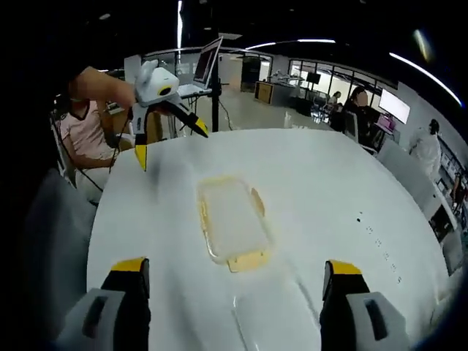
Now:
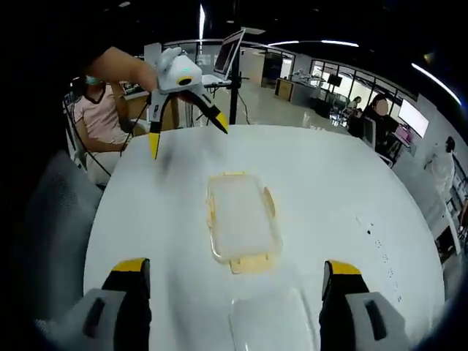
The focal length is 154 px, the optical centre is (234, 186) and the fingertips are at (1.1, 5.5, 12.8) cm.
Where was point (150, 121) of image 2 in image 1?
[134, 134]
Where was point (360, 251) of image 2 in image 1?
[353, 240]
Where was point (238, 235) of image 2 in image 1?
[231, 235]
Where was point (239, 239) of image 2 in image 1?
[234, 239]
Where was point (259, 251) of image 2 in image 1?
[254, 249]
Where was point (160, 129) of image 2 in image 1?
[146, 141]
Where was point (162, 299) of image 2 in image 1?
[163, 303]
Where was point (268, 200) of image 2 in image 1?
[256, 200]
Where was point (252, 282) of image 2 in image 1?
[251, 279]
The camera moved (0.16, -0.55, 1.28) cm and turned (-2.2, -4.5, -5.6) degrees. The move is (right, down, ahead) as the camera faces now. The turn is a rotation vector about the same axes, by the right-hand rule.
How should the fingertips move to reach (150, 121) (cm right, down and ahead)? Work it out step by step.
Match in image 1: (134, 134)
Lens distortion: too large to triangulate
Depth by eye ≈ 23.9 cm
Right of the camera ≈ -15.9 cm
Down from the camera ≈ -12.2 cm
Offset = (right, down, depth) - fingertips = (-15.9, -12.2, 23.9) - (1.1, 5.5, 12.8) = (-17.0, -17.7, 11.1) cm
Between the fingers? no
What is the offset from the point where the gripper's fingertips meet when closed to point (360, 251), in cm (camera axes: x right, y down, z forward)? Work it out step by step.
Match in image 1: (353, 240)
Lens distortion: too large to triangulate
Depth by eye ≈ 21.3 cm
Right of the camera ≈ 25.3 cm
Down from the camera ≈ 13.2 cm
Offset = (right, down, depth) - fingertips = (25.3, 13.2, 21.3) - (1.1, 5.5, 12.8) = (24.2, 7.7, 8.5) cm
Between the fingers? no
